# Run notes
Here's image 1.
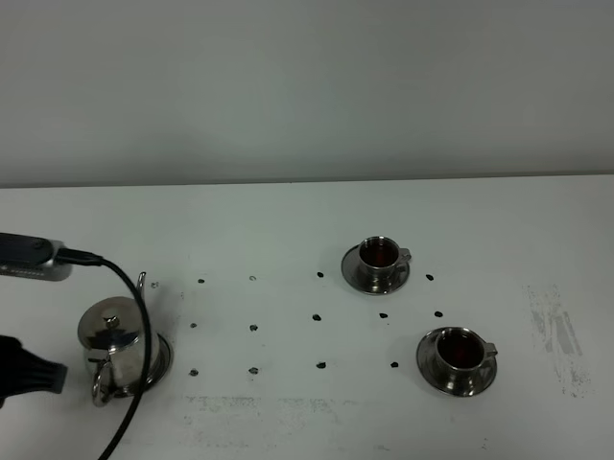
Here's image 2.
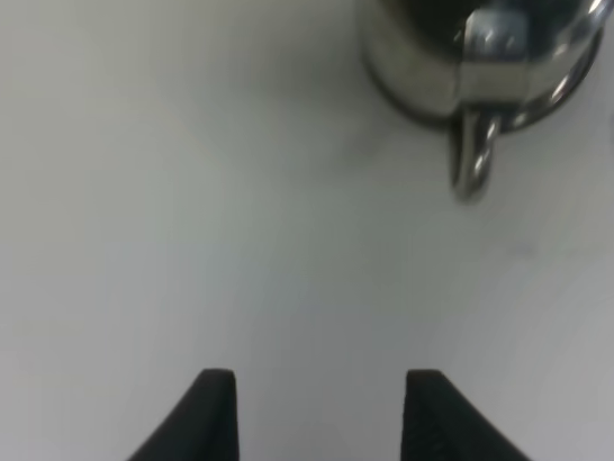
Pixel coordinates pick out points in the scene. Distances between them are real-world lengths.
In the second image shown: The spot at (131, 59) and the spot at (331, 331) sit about 123 millimeters from each other.
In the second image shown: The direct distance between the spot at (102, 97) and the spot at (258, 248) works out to 82 millimeters.
